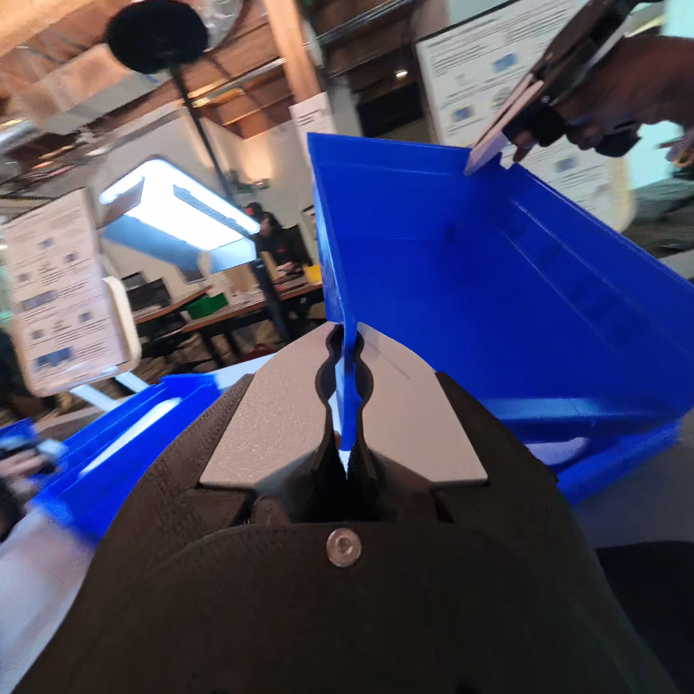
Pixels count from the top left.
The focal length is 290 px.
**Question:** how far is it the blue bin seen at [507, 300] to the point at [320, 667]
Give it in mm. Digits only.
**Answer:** 305

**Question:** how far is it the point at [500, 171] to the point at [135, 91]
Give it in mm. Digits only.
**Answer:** 3938

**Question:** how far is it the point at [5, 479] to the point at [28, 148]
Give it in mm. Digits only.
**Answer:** 5188

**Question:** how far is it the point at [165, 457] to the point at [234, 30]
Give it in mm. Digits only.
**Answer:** 4707

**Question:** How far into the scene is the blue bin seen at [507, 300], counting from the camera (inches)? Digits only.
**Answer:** 11

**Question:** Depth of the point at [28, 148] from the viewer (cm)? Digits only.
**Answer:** 346

